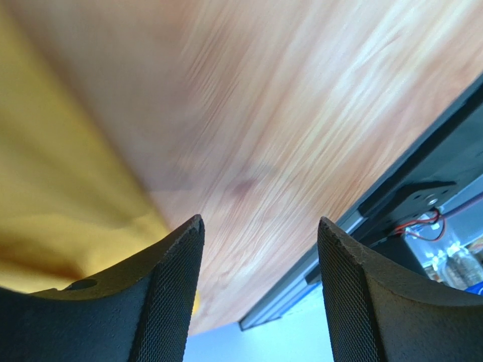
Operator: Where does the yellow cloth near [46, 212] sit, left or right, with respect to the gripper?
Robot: With the gripper as reference, the yellow cloth near [46, 212] sits to the left.
